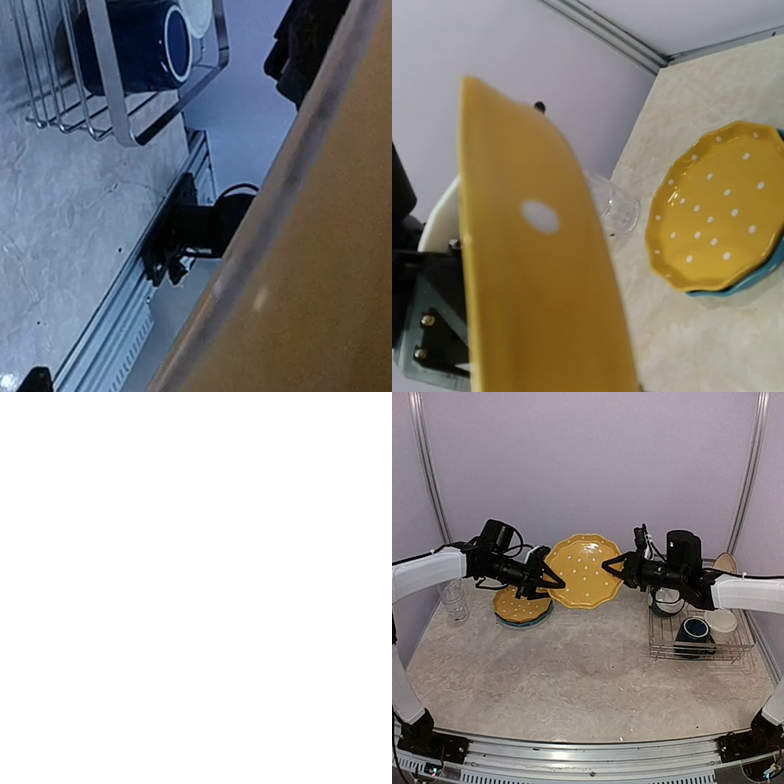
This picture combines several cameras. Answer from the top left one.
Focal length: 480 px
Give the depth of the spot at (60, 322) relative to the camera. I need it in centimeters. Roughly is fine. 45 cm.
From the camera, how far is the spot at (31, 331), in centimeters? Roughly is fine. 40 cm.
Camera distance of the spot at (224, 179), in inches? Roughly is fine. 36 in.
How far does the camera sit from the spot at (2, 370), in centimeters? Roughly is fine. 36 cm.
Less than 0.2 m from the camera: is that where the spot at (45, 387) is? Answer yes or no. Yes.
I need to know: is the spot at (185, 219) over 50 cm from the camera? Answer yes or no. Yes.
